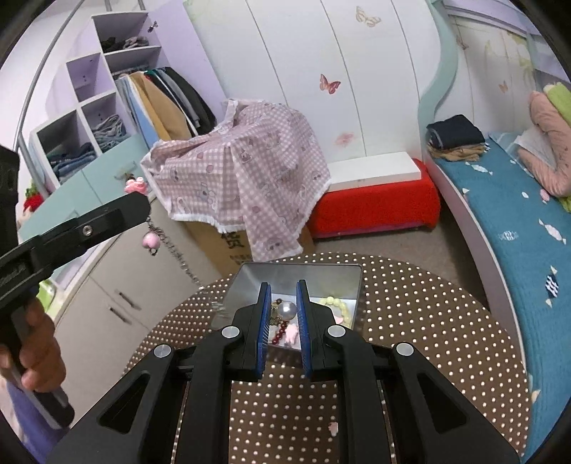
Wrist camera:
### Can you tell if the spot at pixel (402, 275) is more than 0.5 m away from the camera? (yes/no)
no

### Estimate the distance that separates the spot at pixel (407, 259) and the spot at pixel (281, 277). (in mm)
Just about 1057 mm.

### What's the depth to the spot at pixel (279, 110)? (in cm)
Roughly 98.6 cm.

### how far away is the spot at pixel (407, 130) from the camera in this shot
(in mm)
I'd say 1077 mm.

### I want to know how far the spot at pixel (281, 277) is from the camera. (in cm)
26.0 cm or so.

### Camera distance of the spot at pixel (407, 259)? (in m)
Close to 1.063 m.

